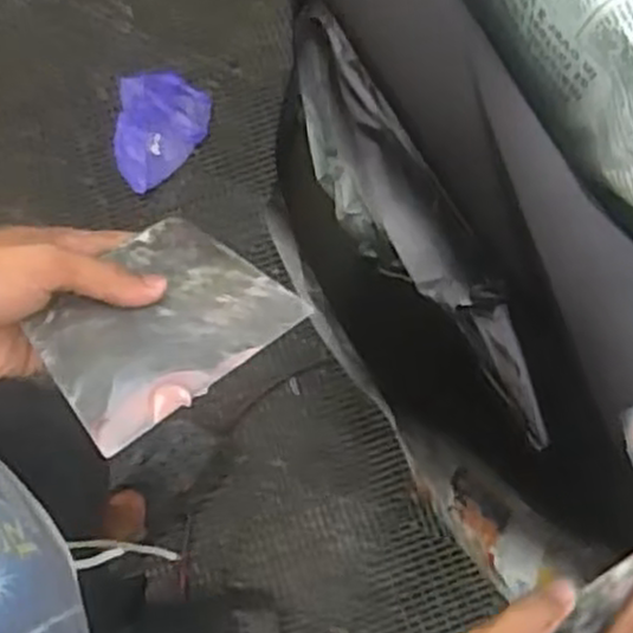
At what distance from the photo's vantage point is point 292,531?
1.398 meters

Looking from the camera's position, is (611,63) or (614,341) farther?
(614,341)

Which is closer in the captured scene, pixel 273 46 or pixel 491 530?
pixel 491 530

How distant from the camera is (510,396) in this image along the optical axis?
666mm

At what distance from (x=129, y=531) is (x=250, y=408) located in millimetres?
276

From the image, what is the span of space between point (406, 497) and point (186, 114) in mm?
770

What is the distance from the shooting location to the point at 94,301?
0.462 metres

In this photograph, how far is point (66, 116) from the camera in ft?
5.154

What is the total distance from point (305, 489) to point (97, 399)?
1016 millimetres

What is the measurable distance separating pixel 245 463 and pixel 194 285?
0.974 metres

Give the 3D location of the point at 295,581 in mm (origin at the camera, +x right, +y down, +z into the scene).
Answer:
(-34, 426, 1381)

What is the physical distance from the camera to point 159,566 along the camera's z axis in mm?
1392

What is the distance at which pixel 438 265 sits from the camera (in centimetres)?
66.7

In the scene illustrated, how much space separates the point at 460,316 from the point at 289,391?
0.806m

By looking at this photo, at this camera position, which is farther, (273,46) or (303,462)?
(273,46)

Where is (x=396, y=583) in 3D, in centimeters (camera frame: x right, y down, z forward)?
(12.8, 42.6, 136.6)

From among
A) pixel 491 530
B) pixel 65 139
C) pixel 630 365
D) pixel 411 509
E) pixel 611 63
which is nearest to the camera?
pixel 611 63

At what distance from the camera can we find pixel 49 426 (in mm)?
1359

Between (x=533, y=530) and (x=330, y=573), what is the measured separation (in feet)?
2.370

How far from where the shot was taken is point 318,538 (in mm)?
1395

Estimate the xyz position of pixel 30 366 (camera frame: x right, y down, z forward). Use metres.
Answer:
(-0.156, 0.027, 0.475)

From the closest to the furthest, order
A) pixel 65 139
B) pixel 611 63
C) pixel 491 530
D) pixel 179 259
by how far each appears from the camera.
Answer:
1. pixel 611 63
2. pixel 179 259
3. pixel 491 530
4. pixel 65 139

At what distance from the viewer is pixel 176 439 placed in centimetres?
136.1
